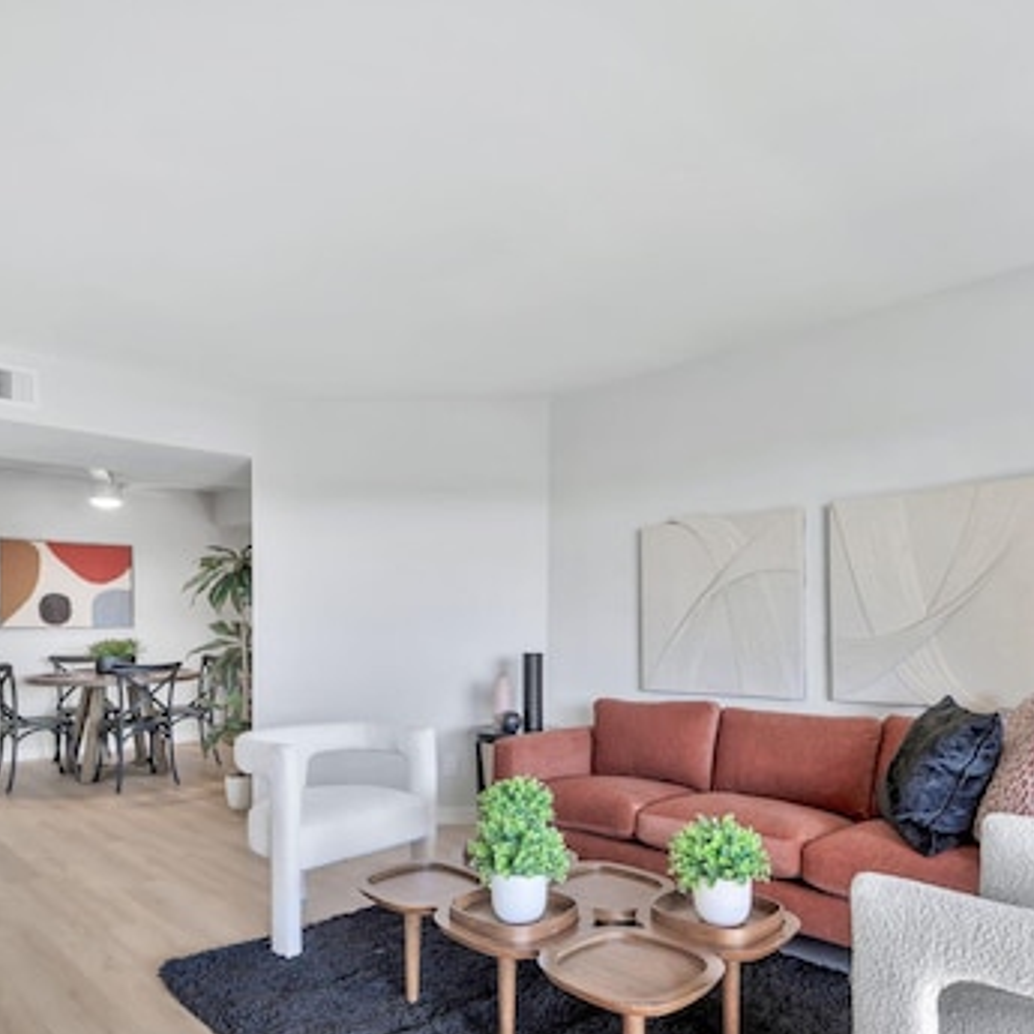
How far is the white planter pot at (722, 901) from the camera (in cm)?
212.5
